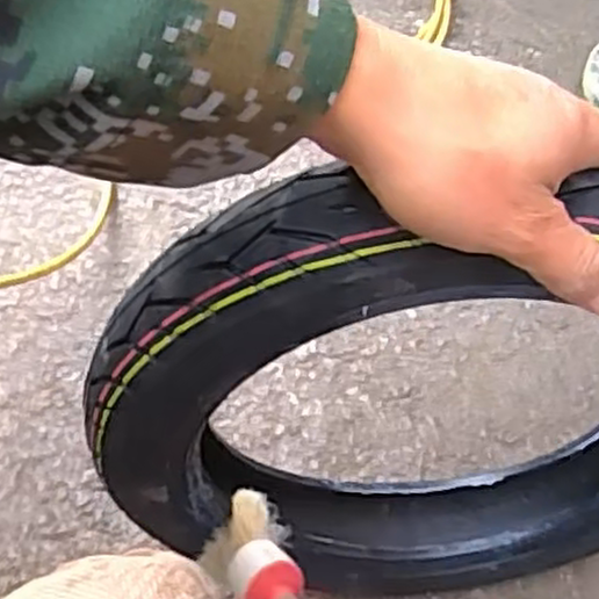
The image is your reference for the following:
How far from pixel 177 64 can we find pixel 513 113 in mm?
115

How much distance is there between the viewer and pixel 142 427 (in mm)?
408

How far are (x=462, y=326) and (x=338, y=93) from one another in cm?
46.0

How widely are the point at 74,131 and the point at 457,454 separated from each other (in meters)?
0.454

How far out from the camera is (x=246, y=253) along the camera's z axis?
341mm

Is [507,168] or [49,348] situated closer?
[507,168]

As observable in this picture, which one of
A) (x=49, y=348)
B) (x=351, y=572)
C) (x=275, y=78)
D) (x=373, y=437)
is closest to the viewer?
(x=275, y=78)

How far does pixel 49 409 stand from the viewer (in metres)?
0.693

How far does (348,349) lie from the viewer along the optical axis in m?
0.692

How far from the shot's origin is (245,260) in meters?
0.341

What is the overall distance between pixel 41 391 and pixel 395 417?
0.277 meters

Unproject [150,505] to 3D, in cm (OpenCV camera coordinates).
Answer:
(-7.8, 10.7, 47.1)

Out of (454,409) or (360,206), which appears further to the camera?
(454,409)

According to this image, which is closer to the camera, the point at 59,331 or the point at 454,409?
the point at 454,409

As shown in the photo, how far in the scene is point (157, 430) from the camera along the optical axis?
40.8cm

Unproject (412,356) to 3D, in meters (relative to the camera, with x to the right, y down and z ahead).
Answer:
(0.089, 0.045, 0.685)

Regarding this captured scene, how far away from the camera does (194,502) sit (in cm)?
47.5

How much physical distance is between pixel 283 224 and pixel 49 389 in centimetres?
42.2

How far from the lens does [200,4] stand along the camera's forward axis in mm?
234

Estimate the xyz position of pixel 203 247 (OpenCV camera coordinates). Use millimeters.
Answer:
(-39, -21, 357)

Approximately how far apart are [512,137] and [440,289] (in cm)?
8.2

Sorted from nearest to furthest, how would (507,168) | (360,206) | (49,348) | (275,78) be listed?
(275,78)
(507,168)
(360,206)
(49,348)

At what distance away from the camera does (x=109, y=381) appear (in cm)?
39.8
